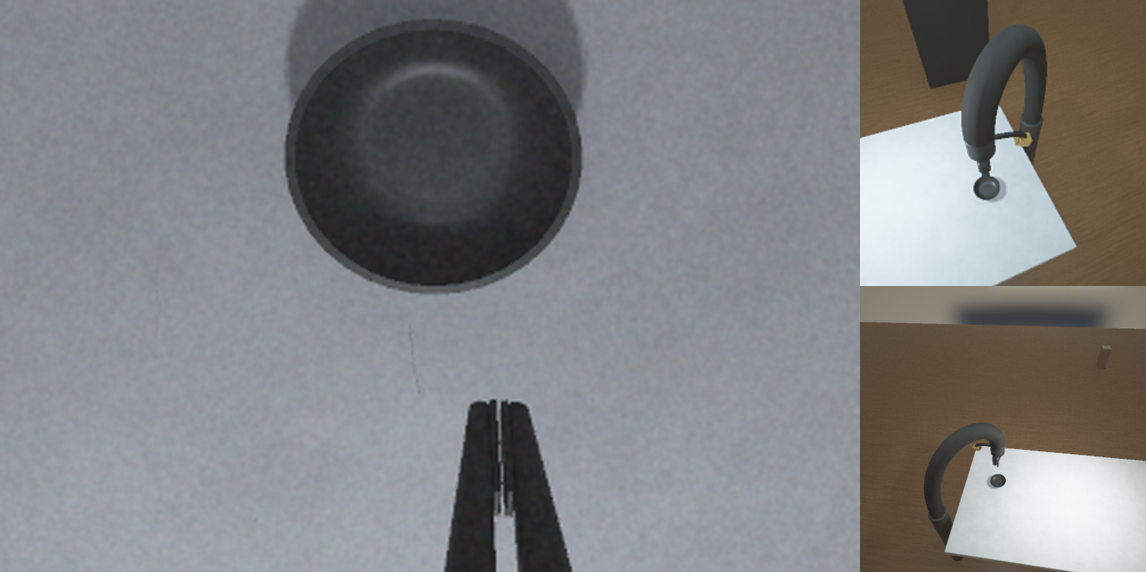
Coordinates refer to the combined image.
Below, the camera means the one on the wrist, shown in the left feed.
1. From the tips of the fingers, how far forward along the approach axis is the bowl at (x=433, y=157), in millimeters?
124 millimeters forward.
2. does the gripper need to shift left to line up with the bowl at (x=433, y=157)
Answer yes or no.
yes
